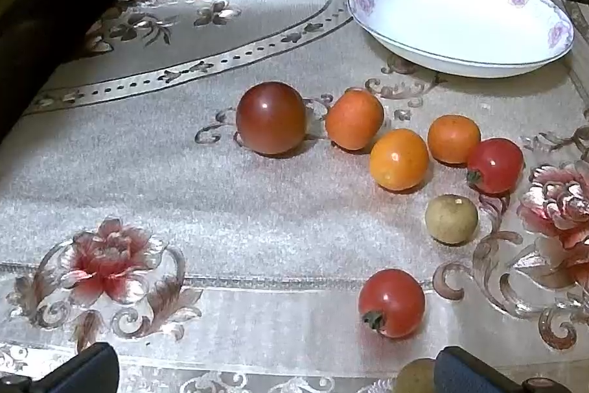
Q: If this shot were printed on clear film and looked at from the front, would the red tomato @ (x=392, y=304) appear on the right or left of the dark tomato @ (x=271, y=118)?
A: right
Q: Which edge of the image, left or right, should be trimmed inward to remove the dark tomato @ (x=271, y=118) while keeping the red tomato @ (x=392, y=304)?
A: left
